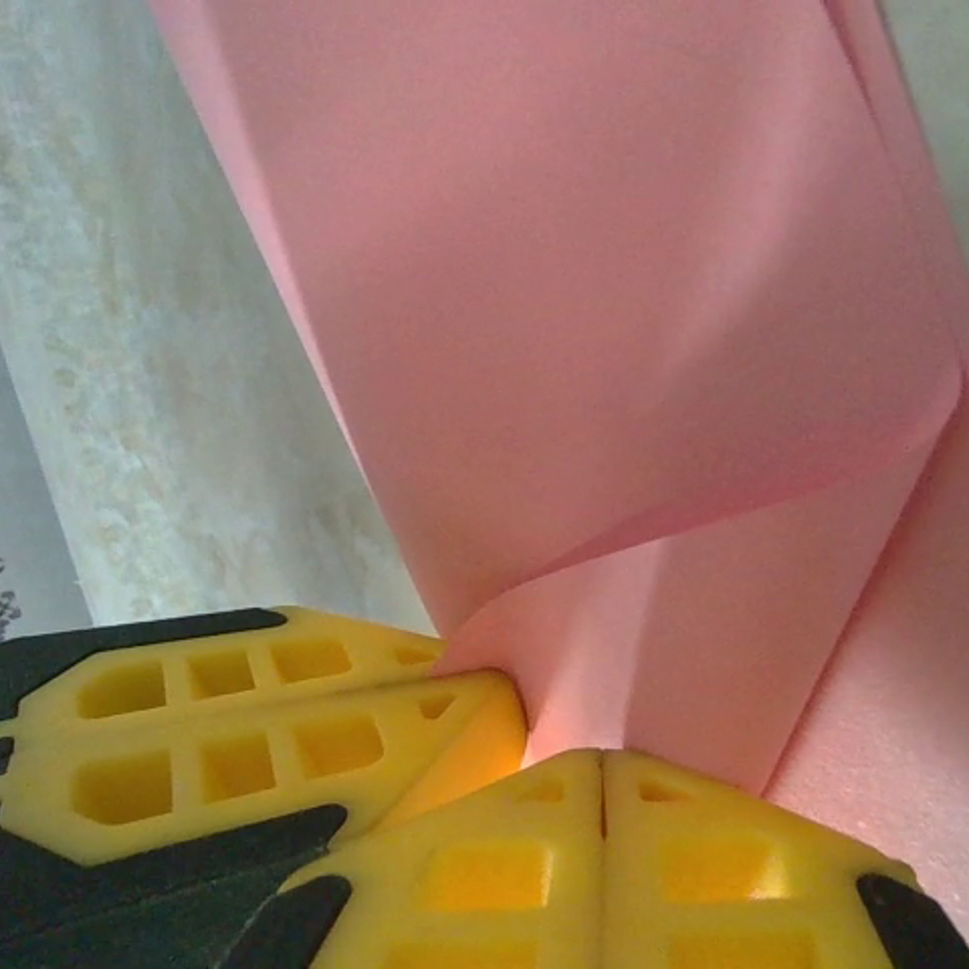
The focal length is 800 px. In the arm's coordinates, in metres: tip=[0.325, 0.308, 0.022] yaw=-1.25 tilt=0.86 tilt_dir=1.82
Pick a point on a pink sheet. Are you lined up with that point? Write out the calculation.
Pink sheet: pixel (618, 267)
Spot straight below the gripper: (667, 749)
Gap right in the picture: about -0.008 m
Gap up in the picture: about 0.058 m
Picture right, in the arm's axes = (cos(yaw), sin(yaw)) = (cos(-1.25), sin(-1.25)) = (0.315, -0.949)
Picture up, in the arm's axes = (-sin(yaw), cos(yaw)) = (0.949, 0.315)
Move = gap right * picture right + gap up * picture up = -0.008 * (0.315, -0.949) + 0.058 * (0.949, 0.315) = (0.053, 0.026) m
Goal = tip + move = (0.325, 0.308) + (0.053, 0.026) = (0.378, 0.334) m
Distance to move = sqrt(0.053^2 + 0.026^2) = 0.059 m
Lined up (within 0.02 m)? 0.059 >= 0.02, so no
